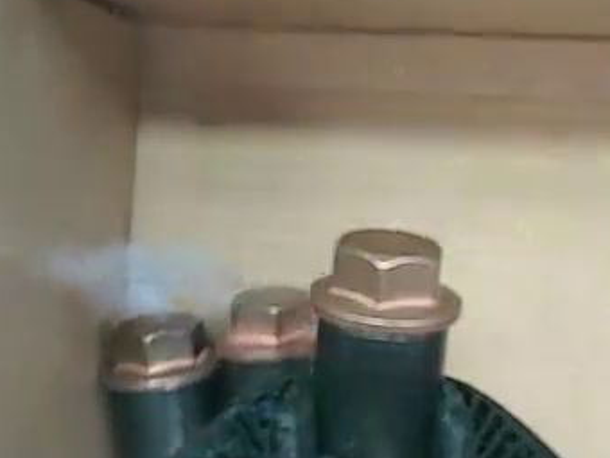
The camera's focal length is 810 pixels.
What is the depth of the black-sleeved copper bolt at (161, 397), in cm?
13.6
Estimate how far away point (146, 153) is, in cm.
15.2
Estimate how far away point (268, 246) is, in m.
0.154
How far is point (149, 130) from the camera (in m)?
0.151
